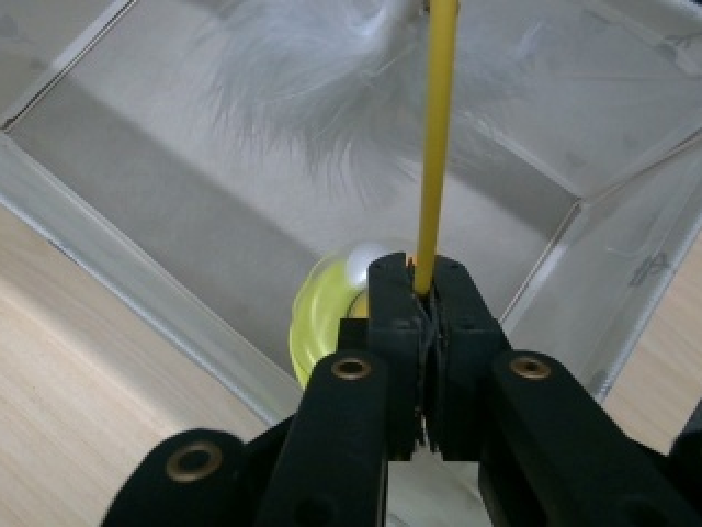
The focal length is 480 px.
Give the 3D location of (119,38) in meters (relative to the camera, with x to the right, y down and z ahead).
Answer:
(-0.214, -0.208, 0.447)

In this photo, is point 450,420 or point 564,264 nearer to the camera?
point 450,420

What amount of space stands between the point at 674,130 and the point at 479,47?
0.489ft

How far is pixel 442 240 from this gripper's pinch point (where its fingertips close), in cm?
29.4

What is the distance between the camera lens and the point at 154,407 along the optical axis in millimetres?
382

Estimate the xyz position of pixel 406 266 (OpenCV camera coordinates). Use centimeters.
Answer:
(1.4, 0.1, 12.0)

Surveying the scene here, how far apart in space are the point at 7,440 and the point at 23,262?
142 mm

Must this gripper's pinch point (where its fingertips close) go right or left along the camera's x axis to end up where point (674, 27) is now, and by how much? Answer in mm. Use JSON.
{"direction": "right", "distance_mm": 154}

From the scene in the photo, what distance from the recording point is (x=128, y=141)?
0.425 meters

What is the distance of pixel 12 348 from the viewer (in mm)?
396

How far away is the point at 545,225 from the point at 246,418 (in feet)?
0.955

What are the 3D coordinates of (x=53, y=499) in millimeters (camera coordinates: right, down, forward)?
(-226, 180, 370)

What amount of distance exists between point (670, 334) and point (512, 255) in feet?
0.472

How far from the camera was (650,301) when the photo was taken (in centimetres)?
19.2

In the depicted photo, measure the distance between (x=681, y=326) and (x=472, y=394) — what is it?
39.4 centimetres

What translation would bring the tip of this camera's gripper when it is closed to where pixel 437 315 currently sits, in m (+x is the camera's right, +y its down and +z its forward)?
(0.003, 0.003, -0.023)

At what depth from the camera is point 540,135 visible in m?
0.380

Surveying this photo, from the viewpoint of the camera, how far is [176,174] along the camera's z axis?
1.366ft

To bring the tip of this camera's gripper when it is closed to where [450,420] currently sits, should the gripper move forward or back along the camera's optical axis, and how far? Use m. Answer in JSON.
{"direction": "back", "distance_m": 0.031}

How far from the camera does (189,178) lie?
41.5 centimetres

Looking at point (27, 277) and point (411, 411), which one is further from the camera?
point (27, 277)

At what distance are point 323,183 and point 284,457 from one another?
367 millimetres

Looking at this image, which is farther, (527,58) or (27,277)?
(27,277)

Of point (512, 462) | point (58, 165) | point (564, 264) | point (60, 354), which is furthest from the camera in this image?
point (58, 165)

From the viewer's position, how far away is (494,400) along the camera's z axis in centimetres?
6.9

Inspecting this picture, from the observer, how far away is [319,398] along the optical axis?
67mm

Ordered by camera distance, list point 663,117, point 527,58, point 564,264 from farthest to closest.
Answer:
point 564,264 > point 527,58 > point 663,117
